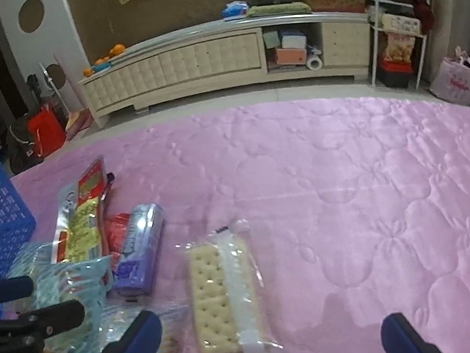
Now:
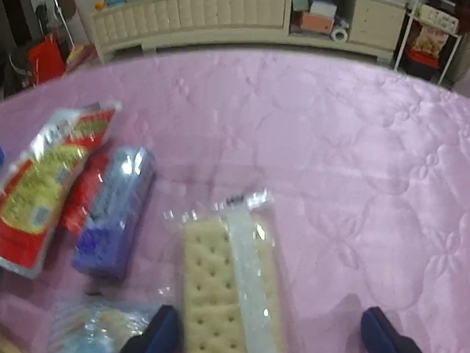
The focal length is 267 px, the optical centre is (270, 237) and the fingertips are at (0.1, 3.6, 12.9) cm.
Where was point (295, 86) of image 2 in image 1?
[262, 133]
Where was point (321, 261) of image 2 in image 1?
[288, 259]
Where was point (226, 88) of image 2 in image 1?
[208, 145]
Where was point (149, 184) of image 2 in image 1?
[161, 227]
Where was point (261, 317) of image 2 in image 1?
[243, 301]
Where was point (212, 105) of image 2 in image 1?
[199, 161]
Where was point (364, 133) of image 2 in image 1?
[318, 159]
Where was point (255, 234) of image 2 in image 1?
[236, 248]
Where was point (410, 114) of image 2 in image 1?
[361, 131]
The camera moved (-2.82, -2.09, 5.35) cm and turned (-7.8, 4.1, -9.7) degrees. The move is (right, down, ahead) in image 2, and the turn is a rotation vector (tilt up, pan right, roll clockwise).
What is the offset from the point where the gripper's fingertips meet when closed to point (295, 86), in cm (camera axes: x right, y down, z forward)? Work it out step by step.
In image 1: (262, 133)
Lens distortion: too large to triangulate
Estimated depth ≈ 21.3 cm
Right of the camera ≈ 2.3 cm
Down from the camera ≈ -13.6 cm
From the fingertips = (right, down, depth) - fingertips = (2.3, -13.6, 21.3) - (0.1, 3.6, 12.9) = (2.2, -17.2, 8.4) cm
Between the fingers? no
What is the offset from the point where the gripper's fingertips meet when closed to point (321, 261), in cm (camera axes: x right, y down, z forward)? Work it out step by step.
In image 1: (288, 259)
Lens distortion: small
With the camera's turn undone = (288, 259) rotated by (7.8, -4.1, 9.7) degrees = (268, 224)
Disparity in x = 268 - 321 = -53 px
Pixels from centre = 268 - 270 = -2 px
Depth = (focal length × move right - pixels from centre × move ahead) / disparity = (267 × (-2.82) - (-2) × 5.35) / (-53) = (-752.94 - (-10.7)) / (-53) = -742.24 / (-53) = 14.0 cm
Right of the camera = (x - centre x) × depth / focal length = (321 - 270) × 14.0 / 267 = 2.7 cm
Down from the camera = (y - centre y) × depth / focal length = (261 - 237) × 14.0 / 267 = 1.3 cm
From the fingertips = (right, down, depth) - fingertips = (2.7, 1.3, 14.0) - (0.1, 3.6, 12.9) = (2.6, -2.3, 1.1) cm
Between the fingers? no
